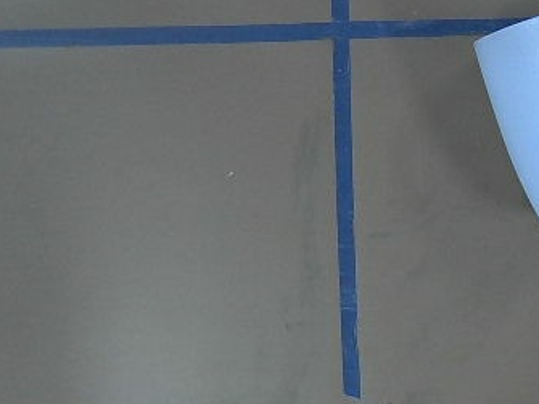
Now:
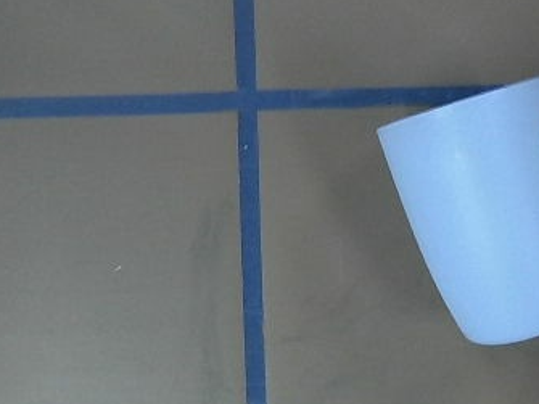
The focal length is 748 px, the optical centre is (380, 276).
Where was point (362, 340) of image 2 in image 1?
[439, 236]
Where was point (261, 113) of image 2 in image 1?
[353, 41]
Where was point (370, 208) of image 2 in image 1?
[446, 122]
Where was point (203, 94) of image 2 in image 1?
[304, 23]
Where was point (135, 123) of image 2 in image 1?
[246, 48]
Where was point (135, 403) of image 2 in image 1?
[245, 289]
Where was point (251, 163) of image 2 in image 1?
[345, 83]
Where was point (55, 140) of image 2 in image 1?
[178, 63]
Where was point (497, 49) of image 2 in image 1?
out of view
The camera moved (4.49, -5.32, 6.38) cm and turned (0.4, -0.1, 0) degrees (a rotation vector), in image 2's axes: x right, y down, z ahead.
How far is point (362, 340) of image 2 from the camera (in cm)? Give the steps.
Same point in image 1: (439, 236)
Lens distortion: small
With the camera's turn undone = (439, 236) rotated by (-0.4, 0.1, 0) degrees = (440, 241)
Parallax in y = 241 - 340 = -99 px
Pixels from centre = 241 - 276 = -35 px
Depth = (focal length * move down - pixels from centre * move ahead) / parallax = (748 * (-5.32) - (-35) * 6.38) / (-99) = (-3979.36 - (-223.3)) / (-99) = -3756.06 / (-99) = 37.9 cm
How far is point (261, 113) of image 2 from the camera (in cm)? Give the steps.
Same point in image 1: (353, 41)
Lens distortion: small
With the camera's turn undone = (353, 41) rotated by (-0.4, 0.1, 0) degrees = (354, 47)
Parallax in x = 354 - 261 = 93 px
Pixels from centre = 354 - 380 = -26 px
Depth = (focal length * move right - pixels from centre * move ahead) / parallax = (748 * 4.49 - (-26) * 6.38) / 93 = (3358.52 - (-165.88)) / 93 = 3524.4 / 93 = 37.9 cm
